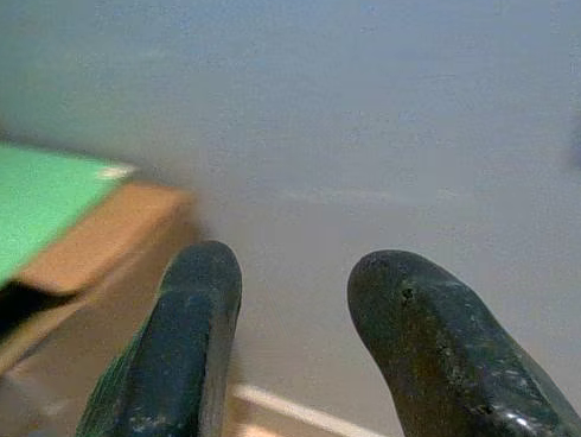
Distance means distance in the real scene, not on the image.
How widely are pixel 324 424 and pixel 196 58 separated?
574 millimetres

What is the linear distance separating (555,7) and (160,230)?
1.200 feet

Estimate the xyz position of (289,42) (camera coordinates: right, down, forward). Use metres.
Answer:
(-0.001, -0.145, 0.398)

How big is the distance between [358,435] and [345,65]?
56.2 cm

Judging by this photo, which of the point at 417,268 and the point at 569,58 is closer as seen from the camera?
the point at 417,268

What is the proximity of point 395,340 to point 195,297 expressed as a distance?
35 mm

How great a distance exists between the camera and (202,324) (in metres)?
0.065

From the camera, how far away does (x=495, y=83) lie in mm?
345

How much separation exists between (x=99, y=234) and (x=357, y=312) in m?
0.413

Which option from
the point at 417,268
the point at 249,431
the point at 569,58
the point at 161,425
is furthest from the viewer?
the point at 249,431

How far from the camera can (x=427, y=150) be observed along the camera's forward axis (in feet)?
1.308

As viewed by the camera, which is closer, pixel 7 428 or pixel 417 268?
pixel 417 268

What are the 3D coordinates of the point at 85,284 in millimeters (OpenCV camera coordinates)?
(-178, 57, 403)

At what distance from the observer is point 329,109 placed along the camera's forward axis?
0.417 metres

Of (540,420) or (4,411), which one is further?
(4,411)

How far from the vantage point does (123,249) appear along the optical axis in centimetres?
43.7

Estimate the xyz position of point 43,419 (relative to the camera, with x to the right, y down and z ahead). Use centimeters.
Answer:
(-20.6, 16.8, 37.9)

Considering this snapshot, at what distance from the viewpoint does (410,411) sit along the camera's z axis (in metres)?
0.076

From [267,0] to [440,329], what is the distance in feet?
1.219

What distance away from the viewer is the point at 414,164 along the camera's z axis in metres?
0.412

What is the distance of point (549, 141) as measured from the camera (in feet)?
1.150

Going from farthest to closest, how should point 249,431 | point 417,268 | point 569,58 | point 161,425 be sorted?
point 249,431 > point 569,58 > point 417,268 > point 161,425

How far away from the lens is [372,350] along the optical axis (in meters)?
0.095
